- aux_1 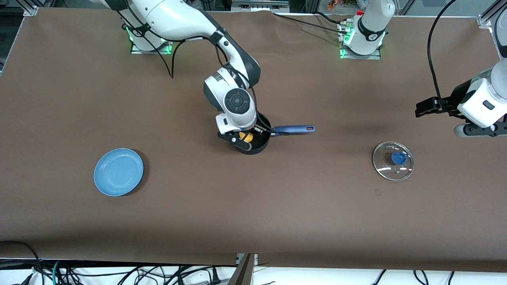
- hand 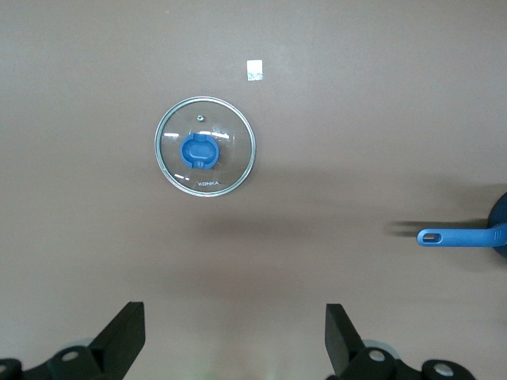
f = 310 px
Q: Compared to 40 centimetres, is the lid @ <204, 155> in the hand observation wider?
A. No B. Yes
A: A.
